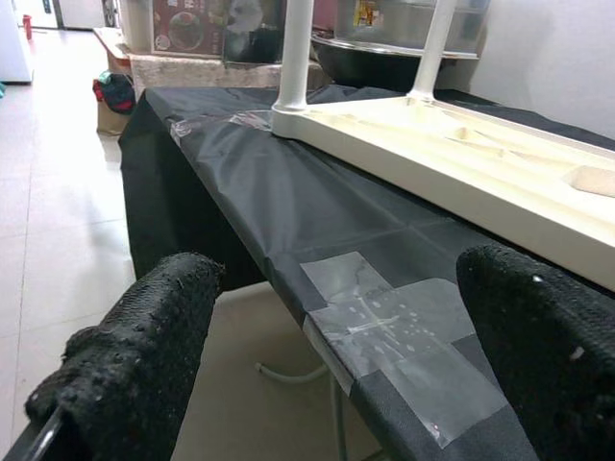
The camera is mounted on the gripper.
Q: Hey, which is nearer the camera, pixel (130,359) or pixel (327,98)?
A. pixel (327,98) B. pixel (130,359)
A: B
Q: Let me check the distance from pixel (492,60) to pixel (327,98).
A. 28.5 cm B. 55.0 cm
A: B
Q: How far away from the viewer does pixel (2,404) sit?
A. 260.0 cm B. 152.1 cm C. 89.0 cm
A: C
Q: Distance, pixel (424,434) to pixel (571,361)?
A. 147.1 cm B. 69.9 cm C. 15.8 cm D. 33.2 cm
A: C
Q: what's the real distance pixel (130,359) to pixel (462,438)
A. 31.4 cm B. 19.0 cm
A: B
